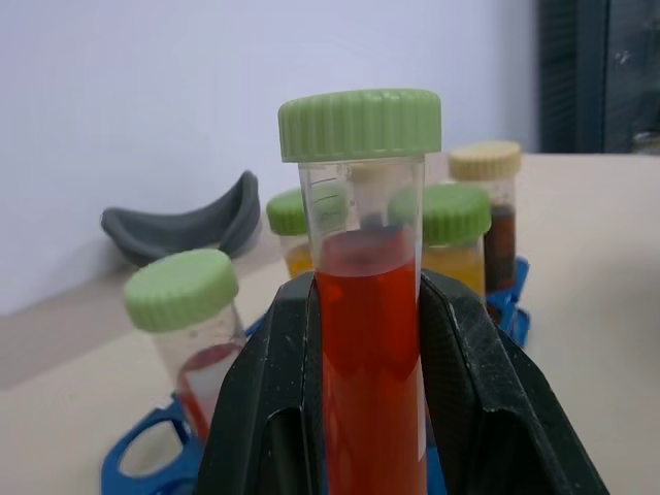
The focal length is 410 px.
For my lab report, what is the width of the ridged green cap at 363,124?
1.1 cm
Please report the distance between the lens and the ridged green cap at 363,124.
7.1 cm
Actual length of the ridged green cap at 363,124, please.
3.2 cm
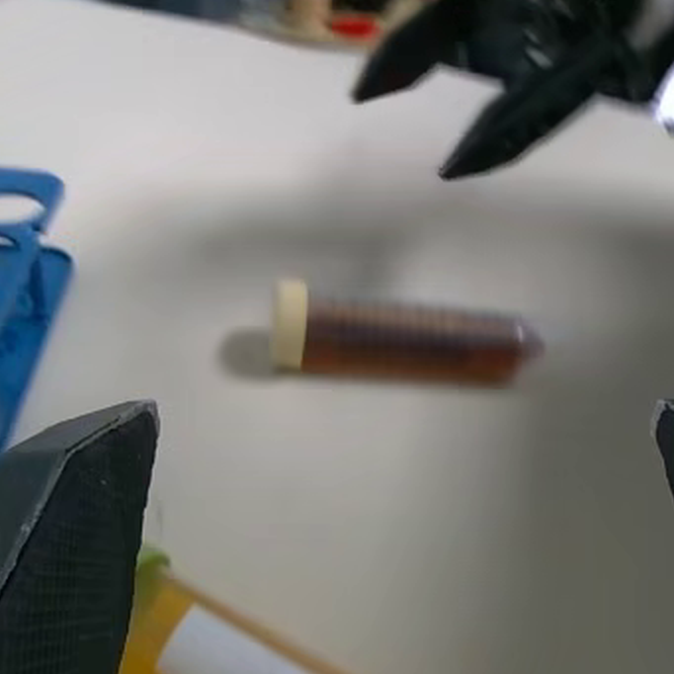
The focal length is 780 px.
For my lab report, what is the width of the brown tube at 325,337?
2.9 cm
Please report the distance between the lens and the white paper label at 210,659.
18.2 cm
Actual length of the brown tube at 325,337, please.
10.4 cm
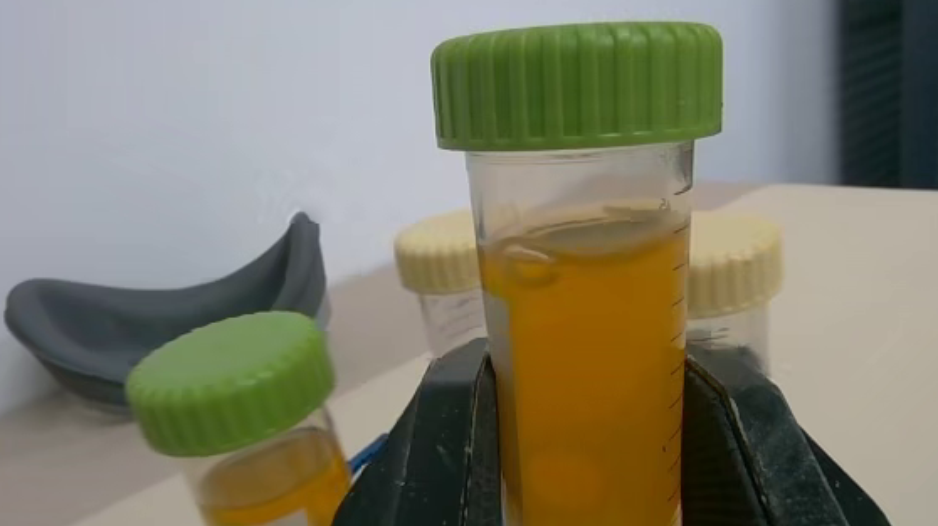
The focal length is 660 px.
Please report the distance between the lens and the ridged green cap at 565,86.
6.4 cm
